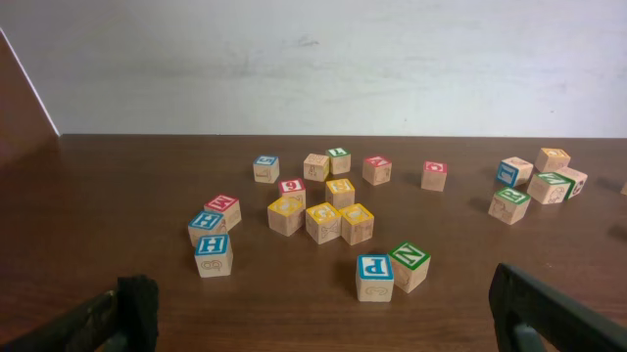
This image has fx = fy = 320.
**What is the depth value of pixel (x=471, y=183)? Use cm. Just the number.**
47

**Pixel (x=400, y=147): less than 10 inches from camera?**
no

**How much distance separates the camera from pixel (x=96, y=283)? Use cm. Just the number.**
31

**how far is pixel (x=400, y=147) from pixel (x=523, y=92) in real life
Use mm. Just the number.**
242

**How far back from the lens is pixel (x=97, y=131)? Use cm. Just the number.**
65

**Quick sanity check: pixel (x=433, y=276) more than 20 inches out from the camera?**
no

